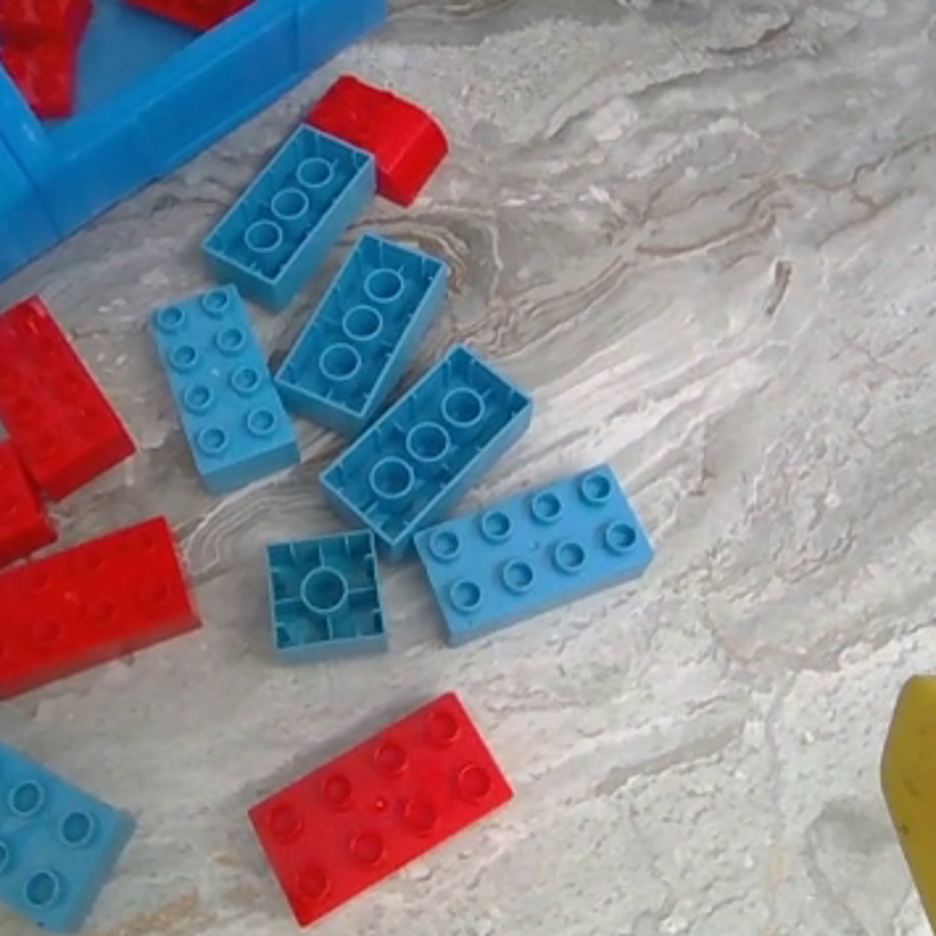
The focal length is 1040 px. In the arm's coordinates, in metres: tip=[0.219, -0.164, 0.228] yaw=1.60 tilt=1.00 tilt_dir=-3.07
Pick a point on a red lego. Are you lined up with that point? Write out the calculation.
Red lego: pixel (375, 805)
Going straight down, the gripper lands at: (430, 893)
Gap right in the image ≈ -0.013 m
Gap up in the image ≈ 0.019 m
Image right, in the arm's axes = (cos(yaw), sin(yaw)) = (cos(1.60), sin(1.60)) = (-0.029, 1.000)
Image up, in the arm's axes = (-sin(yaw), cos(yaw)) = (-1.000, -0.029)
Move = gap right × image right + gap up × image up = -0.013 × (-0.029, 1.000) + 0.019 × (-1.000, -0.029) = (-0.019, -0.014) m
New position = tip + move = (0.219, -0.164) + (-0.019, -0.014) = (0.200, -0.178) m
Distance to move = √((-0.019)² + (-0.014)²) = 0.024 m
Lined up (within 0.02 m)? 0.024 ≥ 0.02, so no
